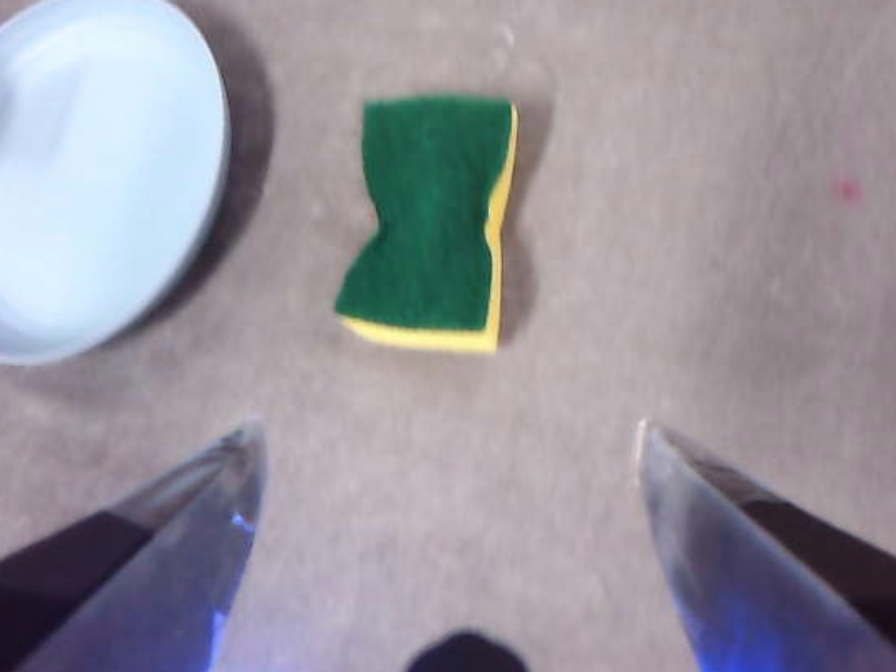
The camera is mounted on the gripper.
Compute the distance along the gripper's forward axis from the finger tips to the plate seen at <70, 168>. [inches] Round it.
11 in
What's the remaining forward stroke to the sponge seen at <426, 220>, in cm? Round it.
18 cm
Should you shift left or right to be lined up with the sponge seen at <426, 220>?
Left
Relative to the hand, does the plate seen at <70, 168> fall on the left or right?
Left
